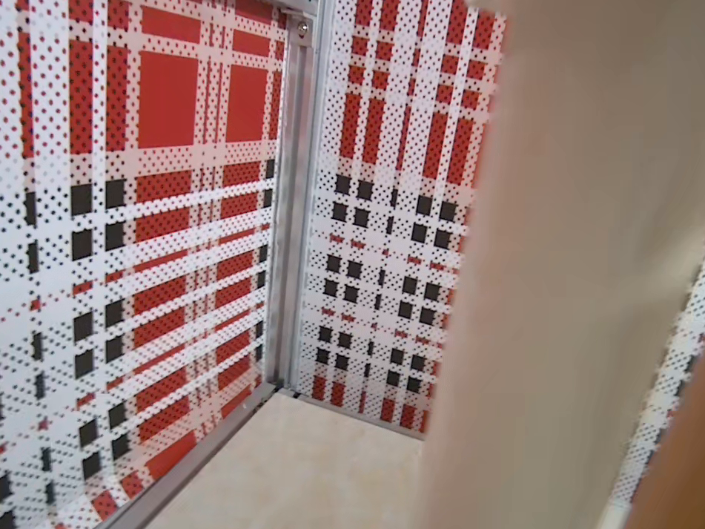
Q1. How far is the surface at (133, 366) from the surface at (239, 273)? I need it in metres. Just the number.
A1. 0.167

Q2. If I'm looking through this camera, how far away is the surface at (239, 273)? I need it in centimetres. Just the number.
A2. 63.2

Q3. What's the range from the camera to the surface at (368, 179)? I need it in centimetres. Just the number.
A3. 64.7

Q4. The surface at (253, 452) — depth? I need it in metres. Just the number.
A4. 0.569

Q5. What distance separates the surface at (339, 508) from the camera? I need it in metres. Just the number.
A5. 0.506

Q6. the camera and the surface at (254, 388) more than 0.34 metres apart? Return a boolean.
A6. True

